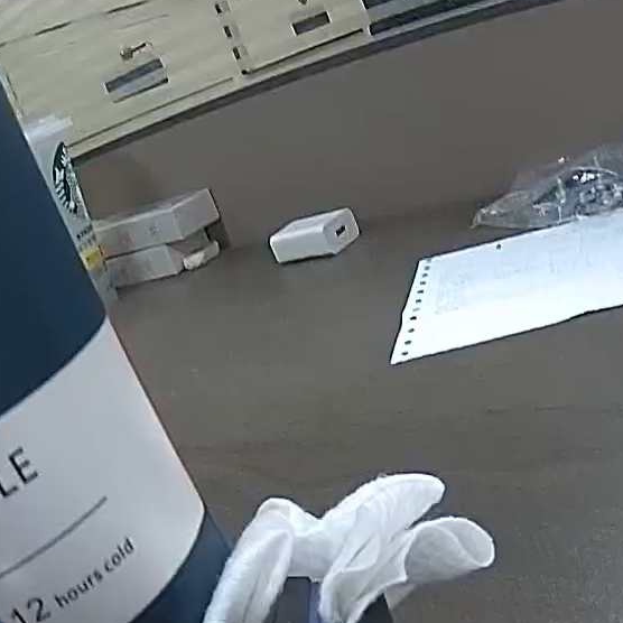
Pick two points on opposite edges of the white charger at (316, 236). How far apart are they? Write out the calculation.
Actual size ≈ 6.4 cm
Opposite edges: (271, 248), (357, 226)
Apparent size = sqrt((357 - 271)^2 + (248 - 226)^2) = 89 px
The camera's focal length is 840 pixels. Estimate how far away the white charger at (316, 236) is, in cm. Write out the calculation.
Distance from the camera = focal length * actual size / apparent size = 840 * 6.4 / 89 = 60.4 cm
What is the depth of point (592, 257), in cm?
39.8
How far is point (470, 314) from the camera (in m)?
0.39
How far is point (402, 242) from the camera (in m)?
0.54
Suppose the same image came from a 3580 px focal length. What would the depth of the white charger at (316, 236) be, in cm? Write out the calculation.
Distance from the camera = focal length * actual size / apparent size = 3580 * 6.4 / 89 = 257.4 cm
